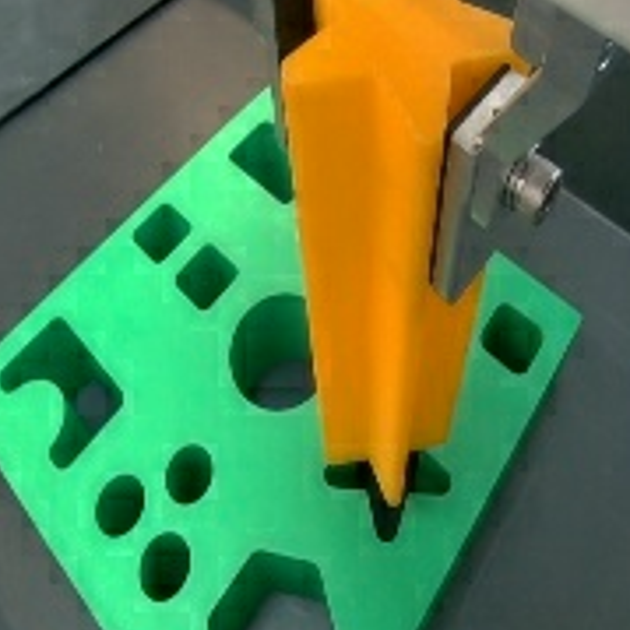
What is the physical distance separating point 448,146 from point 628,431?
248mm

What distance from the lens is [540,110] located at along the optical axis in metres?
0.10

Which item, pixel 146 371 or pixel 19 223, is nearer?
pixel 146 371

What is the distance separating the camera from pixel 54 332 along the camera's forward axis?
0.997ft

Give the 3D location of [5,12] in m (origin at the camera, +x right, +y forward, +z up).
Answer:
(-0.250, 0.453, 0.184)

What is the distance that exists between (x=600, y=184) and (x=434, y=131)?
29.8 centimetres

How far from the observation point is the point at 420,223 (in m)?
0.13

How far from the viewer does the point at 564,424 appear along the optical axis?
30.4 cm

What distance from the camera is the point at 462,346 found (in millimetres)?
174

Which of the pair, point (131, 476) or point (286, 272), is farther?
point (286, 272)

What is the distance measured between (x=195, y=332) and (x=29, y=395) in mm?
83

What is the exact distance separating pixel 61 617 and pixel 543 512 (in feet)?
0.82

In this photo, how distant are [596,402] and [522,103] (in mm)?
249

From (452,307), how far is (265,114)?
0.24 meters

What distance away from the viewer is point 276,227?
1.043ft

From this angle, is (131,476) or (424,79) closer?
(424,79)

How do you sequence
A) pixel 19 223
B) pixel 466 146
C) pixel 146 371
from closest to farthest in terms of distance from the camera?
pixel 466 146
pixel 146 371
pixel 19 223

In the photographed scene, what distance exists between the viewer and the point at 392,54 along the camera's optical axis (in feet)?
0.40

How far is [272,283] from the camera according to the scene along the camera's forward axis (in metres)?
0.30

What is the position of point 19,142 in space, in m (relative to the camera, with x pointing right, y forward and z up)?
(-0.232, 0.441, 0.102)

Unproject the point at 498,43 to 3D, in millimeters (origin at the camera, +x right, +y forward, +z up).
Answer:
(40, 116, 44)

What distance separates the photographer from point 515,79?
11.0cm

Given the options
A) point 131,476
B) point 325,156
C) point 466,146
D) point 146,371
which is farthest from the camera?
point 146,371
